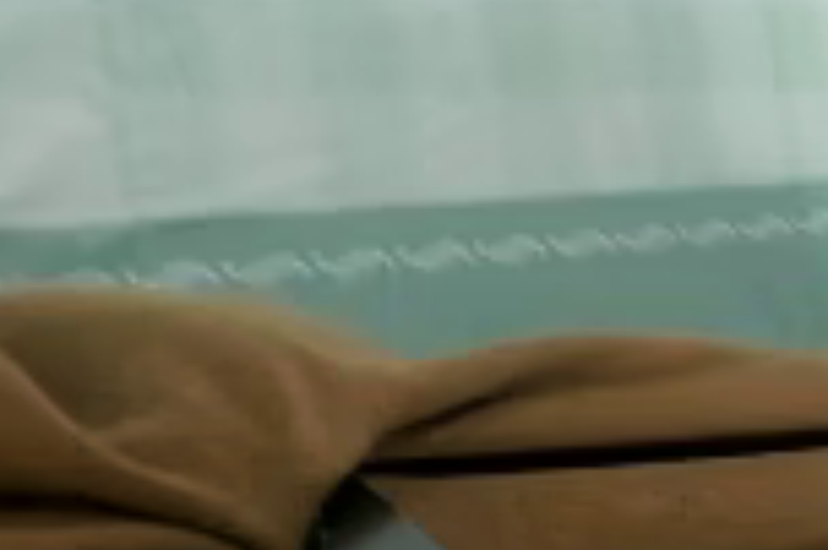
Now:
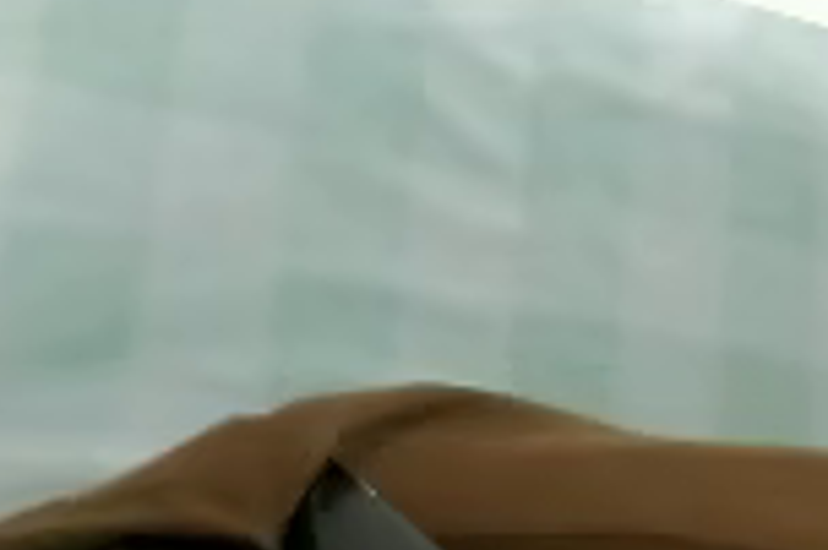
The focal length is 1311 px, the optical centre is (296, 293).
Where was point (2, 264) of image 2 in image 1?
out of view
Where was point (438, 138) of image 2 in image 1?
out of view
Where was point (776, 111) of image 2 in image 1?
out of view
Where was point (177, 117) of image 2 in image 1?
out of view
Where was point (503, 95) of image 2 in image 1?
out of view
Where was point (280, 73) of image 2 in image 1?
out of view
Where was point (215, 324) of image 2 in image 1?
out of view
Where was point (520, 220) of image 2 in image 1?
out of view
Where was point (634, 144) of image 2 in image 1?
out of view
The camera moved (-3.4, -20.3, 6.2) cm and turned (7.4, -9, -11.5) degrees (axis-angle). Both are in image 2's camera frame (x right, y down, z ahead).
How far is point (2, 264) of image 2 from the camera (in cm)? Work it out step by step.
Same point in image 1: out of view, so can't triangulate
Depth ≈ 34.9 cm
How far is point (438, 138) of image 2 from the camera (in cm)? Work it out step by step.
Same point in image 1: out of view, so can't triangulate
Depth ≈ 40.6 cm
